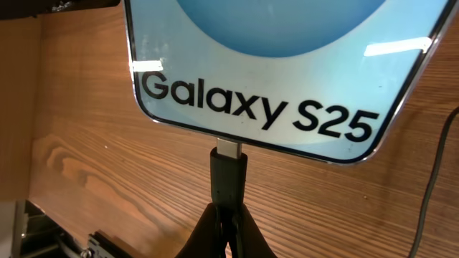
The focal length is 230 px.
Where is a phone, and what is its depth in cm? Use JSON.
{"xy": [282, 75], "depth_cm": 5.7}
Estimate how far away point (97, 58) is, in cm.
53.5
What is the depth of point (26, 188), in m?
0.739
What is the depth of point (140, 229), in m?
0.452
